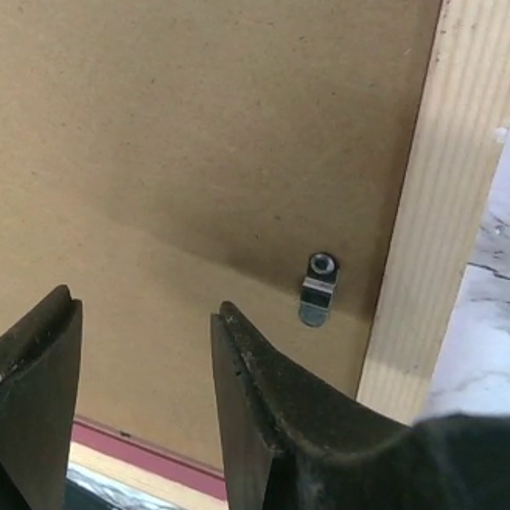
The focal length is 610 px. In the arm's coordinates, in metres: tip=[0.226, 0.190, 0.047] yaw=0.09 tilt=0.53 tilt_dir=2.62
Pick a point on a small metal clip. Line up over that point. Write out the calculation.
Small metal clip: pixel (319, 289)
Spot straight below the gripper: (190, 253)
Error right in the image ≈ 0.036 m
Error up in the image ≈ 0.000 m
Image right, in the arm's axes = (cos(yaw), sin(yaw)) = (cos(0.09), sin(0.09)) = (0.996, 0.090)
Image up, in the arm's axes = (-sin(yaw), cos(yaw)) = (-0.090, 0.996)
Move = error right × image right + error up × image up = 0.036 × (0.996, 0.090) + 0.000 × (-0.090, 0.996) = (0.036, 0.003) m
Goal = tip + move = (0.226, 0.190) + (0.036, 0.003) = (0.262, 0.193) m
Length of the move = √(0.036² + 0.003²) = 0.036 m
Lined up already (within 0.02 m)? 0.036 ≥ 0.02, so no
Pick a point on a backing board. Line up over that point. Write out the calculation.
Backing board: pixel (56, 59)
Spot straight below the gripper: (190, 253)
Error right in the image ≈ -0.037 m
Error up in the image ≈ 0.050 m
Image right, in the arm's axes = (cos(yaw), sin(yaw)) = (cos(0.09), sin(0.09)) = (0.996, 0.090)
Image up, in the arm's axes = (-sin(yaw), cos(yaw)) = (-0.090, 0.996)
Move = error right × image right + error up × image up = -0.037 × (0.996, 0.090) + 0.050 × (-0.090, 0.996) = (-0.041, 0.046) m
Goal = tip + move = (0.226, 0.190) + (-0.041, 0.046) = (0.185, 0.236) m
Length of the move = √((-0.041)² + 0.046²) = 0.062 m
Lined up already (within 0.02 m)? 0.062 ≥ 0.02, so no
